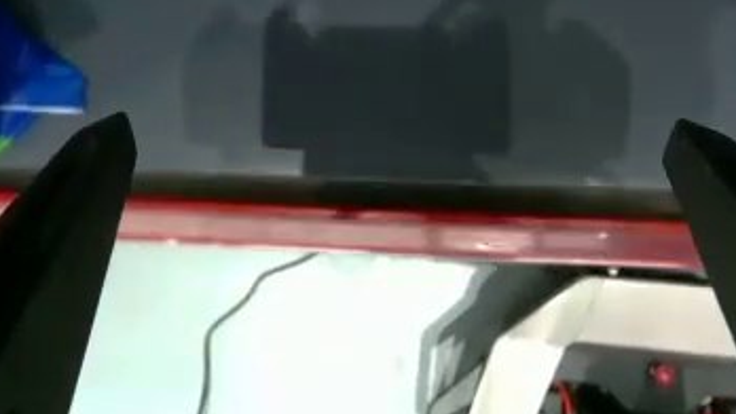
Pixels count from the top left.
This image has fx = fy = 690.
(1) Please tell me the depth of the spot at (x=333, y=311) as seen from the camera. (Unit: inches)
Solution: 46.1 in
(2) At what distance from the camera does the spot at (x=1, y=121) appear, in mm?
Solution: 212 mm
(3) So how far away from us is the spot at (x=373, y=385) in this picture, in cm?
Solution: 120.3 cm
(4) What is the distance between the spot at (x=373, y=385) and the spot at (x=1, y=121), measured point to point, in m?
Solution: 1.052 m
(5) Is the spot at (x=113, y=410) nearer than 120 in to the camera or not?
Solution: yes
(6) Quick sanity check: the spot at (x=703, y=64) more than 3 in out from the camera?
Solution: yes
